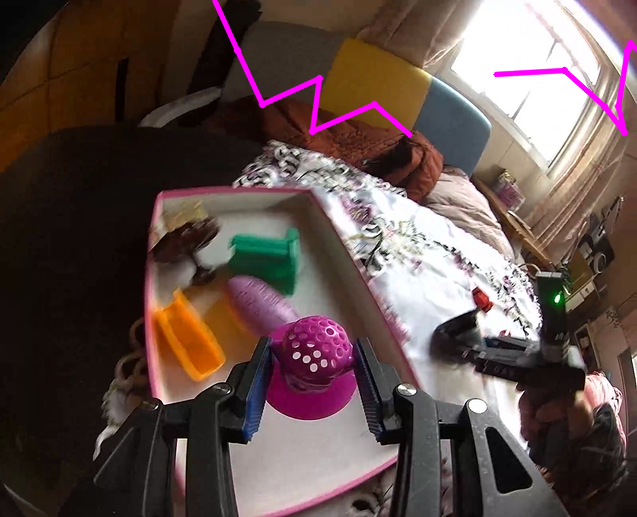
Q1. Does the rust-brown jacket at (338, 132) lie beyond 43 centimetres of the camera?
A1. yes

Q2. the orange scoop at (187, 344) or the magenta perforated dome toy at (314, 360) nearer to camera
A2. the magenta perforated dome toy

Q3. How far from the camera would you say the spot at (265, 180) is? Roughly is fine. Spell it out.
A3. thirty-three centimetres

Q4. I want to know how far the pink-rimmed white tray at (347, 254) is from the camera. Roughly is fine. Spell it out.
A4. twenty-five centimetres

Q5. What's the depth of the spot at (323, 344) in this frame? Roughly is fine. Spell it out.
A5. nine centimetres

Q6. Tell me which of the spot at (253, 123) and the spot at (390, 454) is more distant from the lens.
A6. the spot at (253, 123)

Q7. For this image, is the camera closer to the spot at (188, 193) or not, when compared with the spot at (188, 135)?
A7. yes

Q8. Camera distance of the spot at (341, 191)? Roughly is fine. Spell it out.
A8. thirty-eight centimetres

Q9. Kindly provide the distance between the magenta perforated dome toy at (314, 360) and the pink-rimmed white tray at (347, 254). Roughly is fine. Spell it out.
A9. seventeen centimetres

